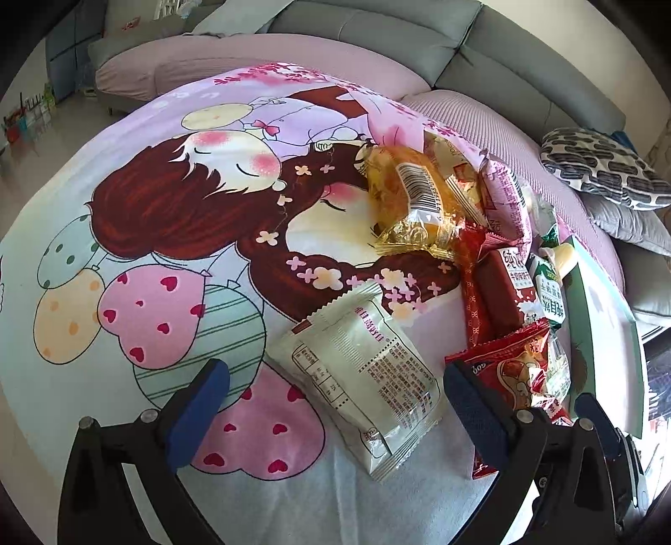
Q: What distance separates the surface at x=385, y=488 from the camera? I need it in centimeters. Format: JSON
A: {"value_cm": 9.7}
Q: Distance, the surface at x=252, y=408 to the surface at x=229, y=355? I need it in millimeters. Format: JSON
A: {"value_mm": 27}
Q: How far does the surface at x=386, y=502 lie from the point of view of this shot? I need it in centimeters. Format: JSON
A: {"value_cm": 9.3}
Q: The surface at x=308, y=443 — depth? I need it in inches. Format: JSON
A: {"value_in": 4.0}
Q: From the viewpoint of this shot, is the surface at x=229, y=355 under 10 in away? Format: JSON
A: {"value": true}
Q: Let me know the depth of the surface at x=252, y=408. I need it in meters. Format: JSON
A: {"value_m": 0.104}
